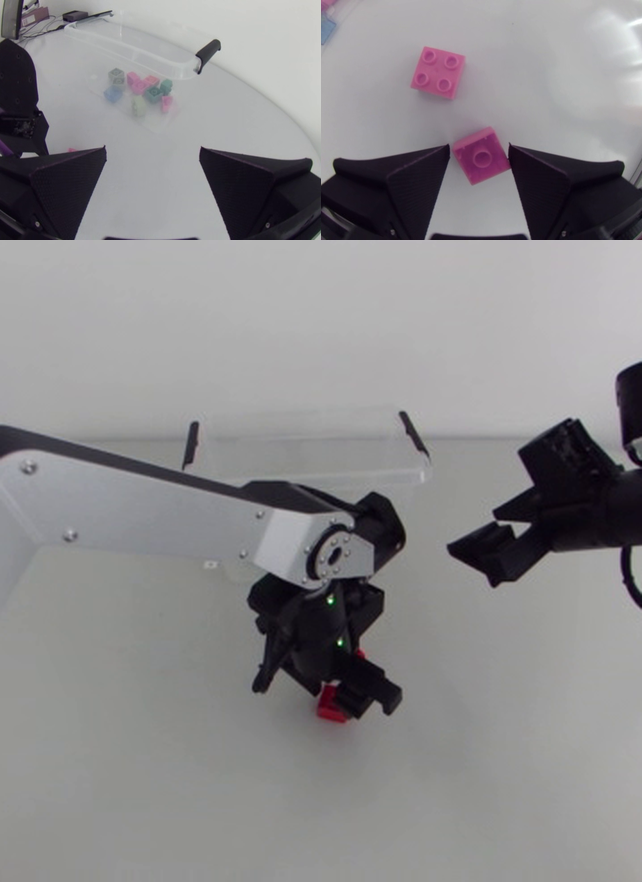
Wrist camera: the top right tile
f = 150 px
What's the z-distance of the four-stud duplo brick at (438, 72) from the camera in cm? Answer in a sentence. Seen from the camera, the four-stud duplo brick at (438, 72) lies at a depth of 10cm.
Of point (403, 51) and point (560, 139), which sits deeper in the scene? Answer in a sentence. Of point (403, 51) and point (560, 139), the camera is farther from point (560, 139).
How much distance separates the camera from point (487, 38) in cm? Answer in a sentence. The distance from the camera to point (487, 38) is 11cm.
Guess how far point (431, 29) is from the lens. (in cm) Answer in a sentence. From the look of it, point (431, 29) is 11cm from the camera.
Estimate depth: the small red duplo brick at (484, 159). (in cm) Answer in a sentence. Relative to the camera, the small red duplo brick at (484, 159) sits at a depth of 11cm.
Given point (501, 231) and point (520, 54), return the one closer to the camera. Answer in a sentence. Comparing how far point (501, 231) and point (520, 54) are from the camera, the nearer is point (520, 54).
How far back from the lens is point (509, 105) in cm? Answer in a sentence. The z-distance from the camera to point (509, 105) is 12cm.
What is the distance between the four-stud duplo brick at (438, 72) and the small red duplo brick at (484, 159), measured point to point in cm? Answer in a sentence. Taking depth into account, the four-stud duplo brick at (438, 72) and the small red duplo brick at (484, 159) are 7cm apart.
